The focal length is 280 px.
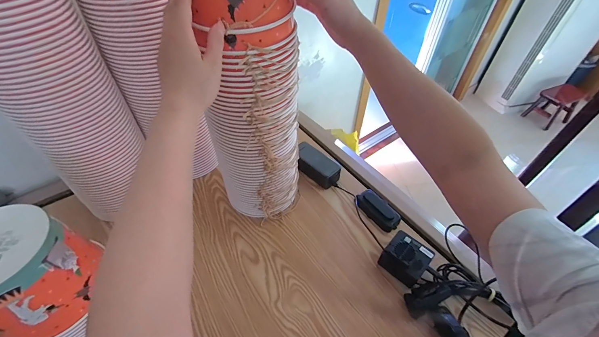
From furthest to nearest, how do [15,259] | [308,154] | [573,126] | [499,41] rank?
[499,41]
[573,126]
[308,154]
[15,259]

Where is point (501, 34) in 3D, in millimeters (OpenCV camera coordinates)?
(1588, -1057, 2196)

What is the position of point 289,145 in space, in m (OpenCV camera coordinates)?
(-0.018, -0.043, 0.521)

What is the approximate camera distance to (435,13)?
5.691ft

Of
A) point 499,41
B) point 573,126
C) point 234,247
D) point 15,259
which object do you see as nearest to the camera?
point 15,259

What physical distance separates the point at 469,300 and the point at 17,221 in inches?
28.21

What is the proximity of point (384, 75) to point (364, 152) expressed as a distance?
60.72 inches

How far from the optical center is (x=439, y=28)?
5.829ft

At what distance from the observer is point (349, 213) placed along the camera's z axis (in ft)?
2.100

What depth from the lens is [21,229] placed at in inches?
14.55

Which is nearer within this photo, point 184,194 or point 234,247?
point 184,194

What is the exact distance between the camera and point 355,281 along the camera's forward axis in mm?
536

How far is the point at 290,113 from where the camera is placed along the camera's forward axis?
47.0 centimetres

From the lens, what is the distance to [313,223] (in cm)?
62.2

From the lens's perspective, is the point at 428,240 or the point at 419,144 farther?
the point at 428,240

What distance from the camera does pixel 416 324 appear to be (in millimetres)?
489

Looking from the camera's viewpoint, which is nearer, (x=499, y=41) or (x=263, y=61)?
(x=263, y=61)

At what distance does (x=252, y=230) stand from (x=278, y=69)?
35.9 centimetres

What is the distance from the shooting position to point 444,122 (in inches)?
13.61

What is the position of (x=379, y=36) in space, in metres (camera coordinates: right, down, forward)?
(0.101, -0.166, 0.352)

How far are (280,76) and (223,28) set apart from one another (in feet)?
0.329

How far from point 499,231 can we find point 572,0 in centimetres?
235.1

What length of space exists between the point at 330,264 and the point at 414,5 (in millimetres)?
2066
